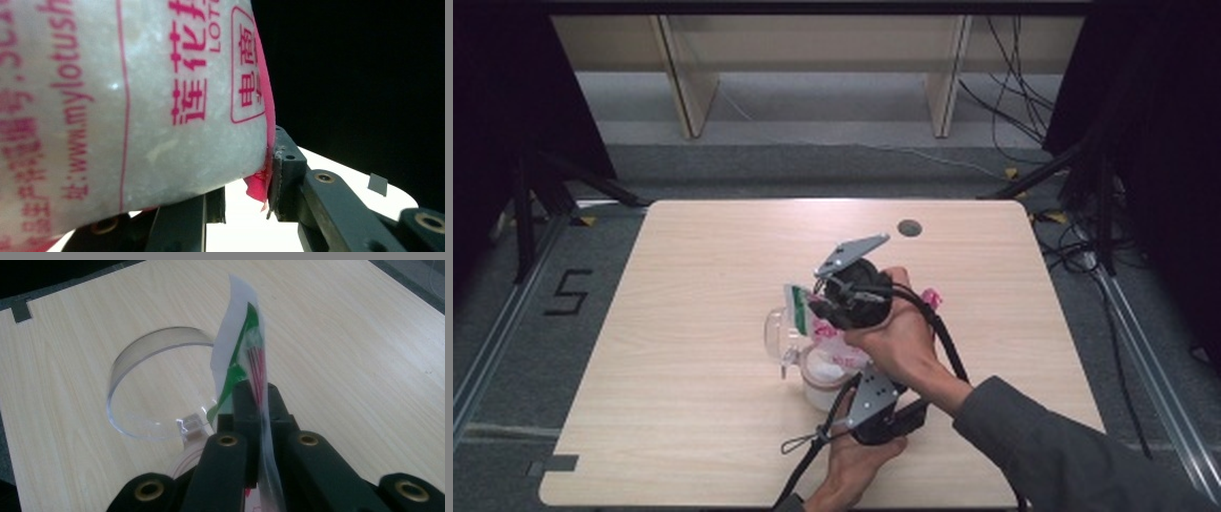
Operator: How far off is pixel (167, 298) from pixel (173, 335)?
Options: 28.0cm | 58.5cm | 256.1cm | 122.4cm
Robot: 28.0cm
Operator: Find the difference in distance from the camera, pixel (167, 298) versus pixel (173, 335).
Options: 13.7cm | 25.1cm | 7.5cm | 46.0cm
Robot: 25.1cm
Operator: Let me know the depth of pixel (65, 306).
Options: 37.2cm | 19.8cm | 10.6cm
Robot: 37.2cm
